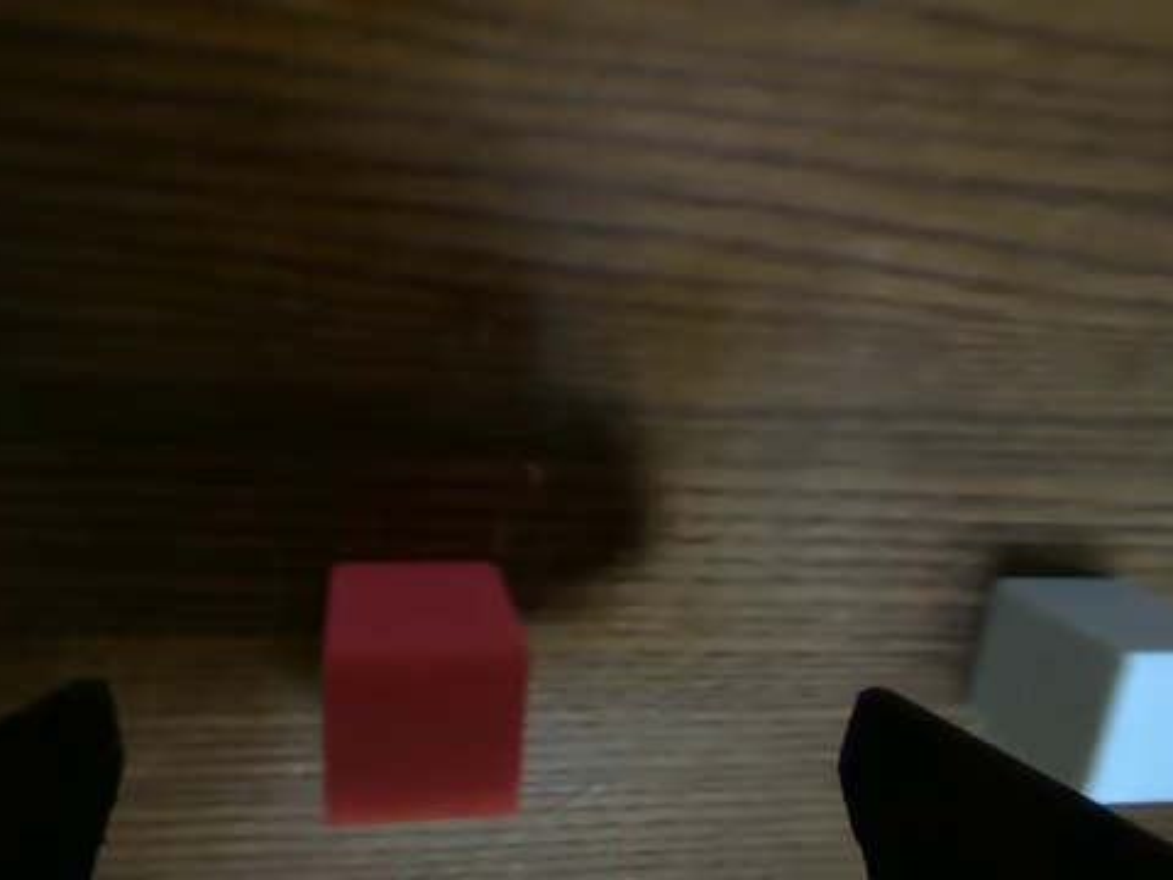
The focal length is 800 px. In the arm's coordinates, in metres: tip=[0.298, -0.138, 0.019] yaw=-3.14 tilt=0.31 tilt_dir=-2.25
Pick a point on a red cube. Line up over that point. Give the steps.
Red cube: at (419, 685)
Where the gripper would land: (473, 735)
Offset right in the picture ~ -0.007 m
Offset up in the picture ~ 0.007 m
Picture right, in the arm's axes = (cos(yaw), sin(yaw)) = (cos(-3.14), sin(-3.14)) = (-1.000, -0.002)
Picture up, in the arm's axes = (-sin(yaw), cos(yaw)) = (0.002, -1.000)
Move = offset right * picture right + offset up * picture up = -0.007 * (-1.000, -0.002) + 0.007 * (0.002, -1.000) = (0.007, -0.007) m
New position = tip + move = (0.298, -0.138) + (0.007, -0.007) = (0.305, -0.145) m
Distance to move = sqrt(0.007**2 + (-0.007)**2) = 0.010 m
Lined up before the move (within 0.02 m)? 0.010 < 0.02, so yes
